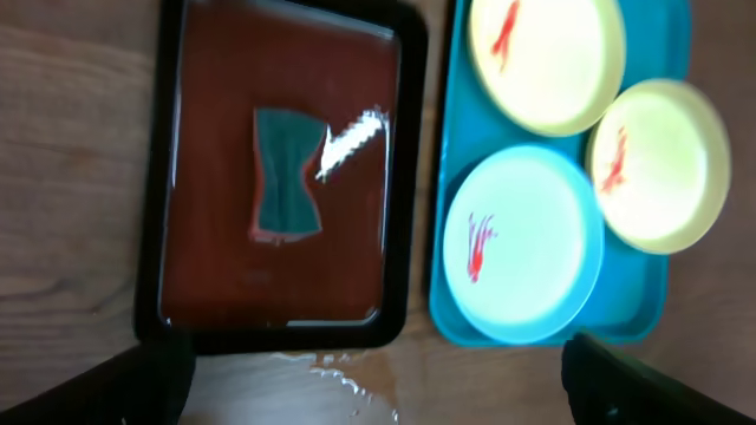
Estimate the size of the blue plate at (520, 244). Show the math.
Real size ≈ 19.1 cm
Edges: (522, 145), (522, 344)
Size in the image = 344 − 145 = 199 px
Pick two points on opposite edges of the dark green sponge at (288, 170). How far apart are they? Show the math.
Real size ≈ 9.8 cm
Edges: (286, 241), (291, 112)
Size in the image = √((291 − 286)² + (241 − 112)²) = 129 px
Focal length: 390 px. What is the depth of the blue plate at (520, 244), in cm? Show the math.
Depth = focal length × real size ÷ size in the image = 390 × 19.1 ÷ 199 = 37.4 cm
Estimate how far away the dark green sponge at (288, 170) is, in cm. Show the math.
Depth = focal length × real size ÷ size in the image = 390 × 9.8 ÷ 129 = 29.6 cm
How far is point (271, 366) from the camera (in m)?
0.302
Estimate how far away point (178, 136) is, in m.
0.273
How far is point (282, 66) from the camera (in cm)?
29.6
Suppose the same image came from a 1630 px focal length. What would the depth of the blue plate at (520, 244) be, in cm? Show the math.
Depth = focal length × real size ÷ size in the image = 1630 × 19.1 ÷ 199 = 156.4 cm
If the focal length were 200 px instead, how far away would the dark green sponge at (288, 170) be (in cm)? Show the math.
Depth = focal length × real size ÷ size in the image = 200 × 9.8 ÷ 129 = 15.2 cm
